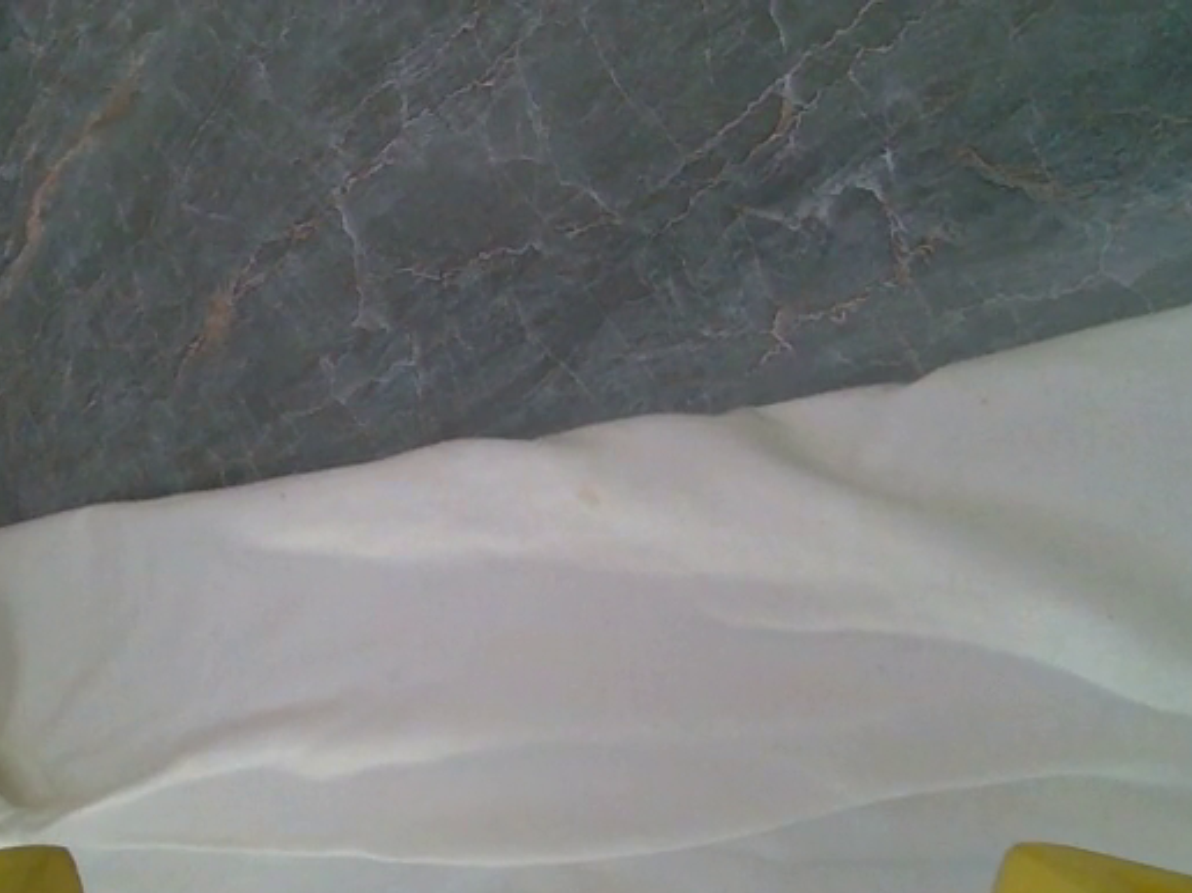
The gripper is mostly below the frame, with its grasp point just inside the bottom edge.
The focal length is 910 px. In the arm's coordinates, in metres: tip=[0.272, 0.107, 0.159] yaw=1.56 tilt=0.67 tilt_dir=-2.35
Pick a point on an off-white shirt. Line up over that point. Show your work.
Off-white shirt: pixel (593, 695)
Spot straight below the gripper: (830, 690)
Offset right in the image ≈ -0.062 m
Offset up in the image ≈ -0.006 m
Image right, in the arm's axes = (cos(yaw), sin(yaw)) = (cos(1.56), sin(1.56)) = (0.011, 1.000)
Image up, in the arm's axes = (-sin(yaw), cos(yaw)) = (-1.000, 0.011)
Move = offset right × image right + offset up × image up = -0.062 × (0.011, 1.000) + (-0.006) × (-1.000, 0.011) = (0.005, -0.062) m
Target = tip + move = (0.272, 0.107) + (0.005, -0.062) = (0.277, 0.045) m
Length of the move = √(0.005² + (-0.062)²) = 0.062 m
Lined up to begin with (within 0.02 m)? 0.062 ≥ 0.02, so no
